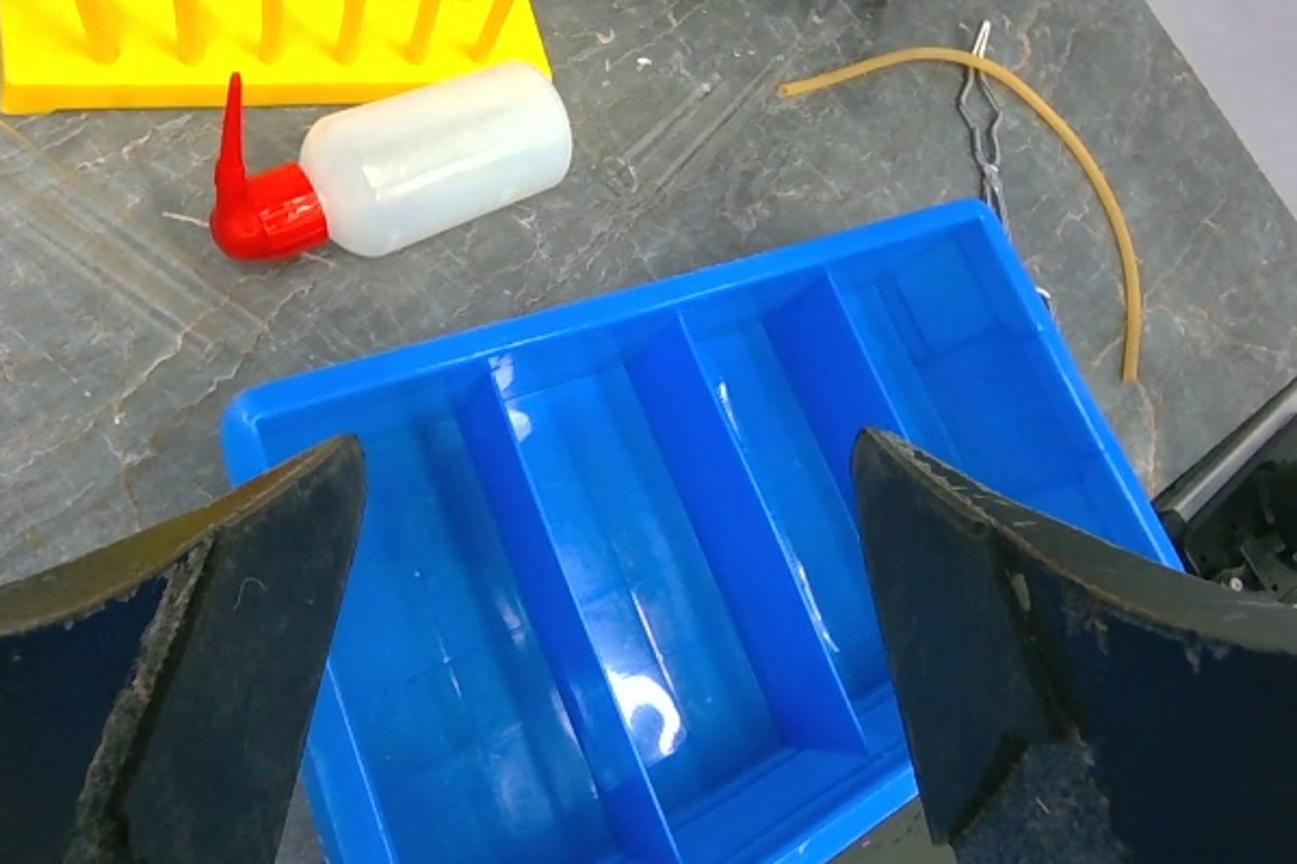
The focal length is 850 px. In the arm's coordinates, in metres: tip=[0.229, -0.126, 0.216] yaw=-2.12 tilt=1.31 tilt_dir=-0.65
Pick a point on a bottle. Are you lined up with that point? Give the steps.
Bottle: pixel (399, 169)
Spot straight below the gripper: (430, 595)
Error right in the image ~ -0.033 m
Error up in the image ~ 0.153 m
Image right, in the arm's axes = (cos(yaw), sin(yaw)) = (cos(-2.12), sin(-2.12)) = (-0.522, -0.853)
Image up, in the arm's axes = (-sin(yaw), cos(yaw)) = (0.853, -0.522)
Move = error right * image right + error up * image up = -0.033 * (-0.522, -0.853) + 0.153 * (0.853, -0.522) = (0.148, -0.052) m
New position = tip + move = (0.229, -0.126) + (0.148, -0.052) = (0.377, -0.178) m
Length of the move = sqrt(0.148**2 + (-0.052)**2) = 0.157 m
Lined up (within 0.02 m)? 0.157 >= 0.02, so no
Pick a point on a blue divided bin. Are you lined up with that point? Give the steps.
Blue divided bin: pixel (698, 583)
Spot straight below the gripper: (430, 595)
Error right in the image ~ 0.114 m
Error up in the image ~ 0.010 m
Image right, in the arm's axes = (cos(yaw), sin(yaw)) = (cos(-2.12), sin(-2.12)) = (-0.522, -0.853)
Image up, in the arm's axes = (-sin(yaw), cos(yaw)) = (0.853, -0.522)
Move = error right * image right + error up * image up = 0.114 * (-0.522, -0.853) + 0.010 * (0.853, -0.522) = (-0.051, -0.102) m
New position = tip + move = (0.229, -0.126) + (-0.051, -0.102) = (0.178, -0.228) m
Length of the move = sqrt((-0.051)**2 + (-0.102)**2) = 0.114 m
Lined up (within 0.02 m)? 0.114 >= 0.02, so no
